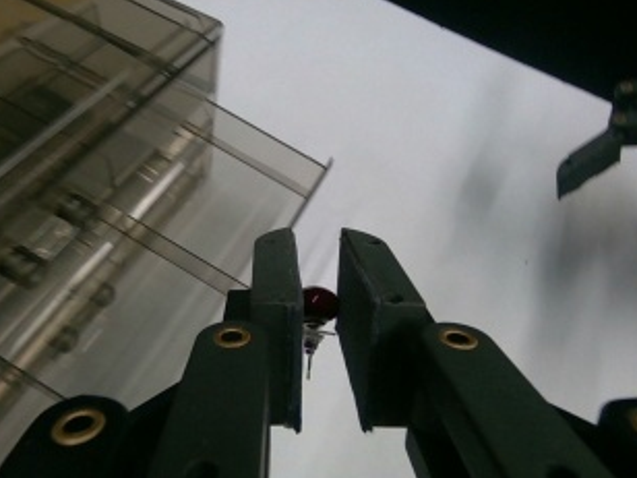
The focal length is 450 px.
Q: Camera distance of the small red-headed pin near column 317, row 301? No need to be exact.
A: 0.09 metres.
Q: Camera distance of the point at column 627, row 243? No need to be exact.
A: 0.34 metres.
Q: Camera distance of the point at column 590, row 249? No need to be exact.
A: 0.33 metres.
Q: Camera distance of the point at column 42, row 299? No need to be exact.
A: 0.16 metres.
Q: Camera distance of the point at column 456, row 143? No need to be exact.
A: 0.35 metres.
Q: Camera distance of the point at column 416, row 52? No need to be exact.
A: 0.41 metres.
